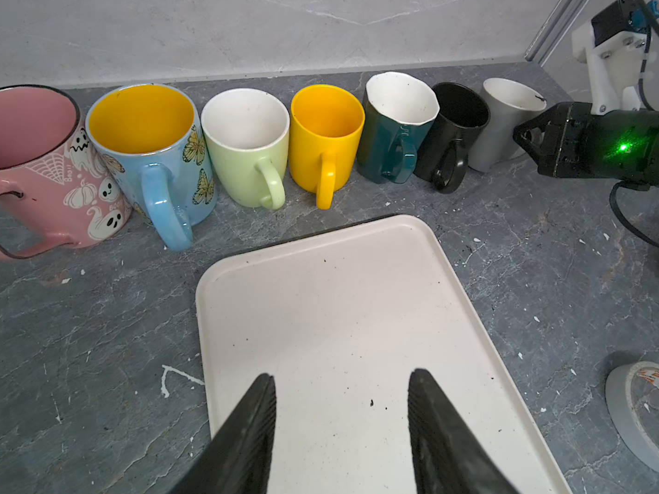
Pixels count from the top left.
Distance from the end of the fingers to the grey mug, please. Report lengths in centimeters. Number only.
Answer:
39.0
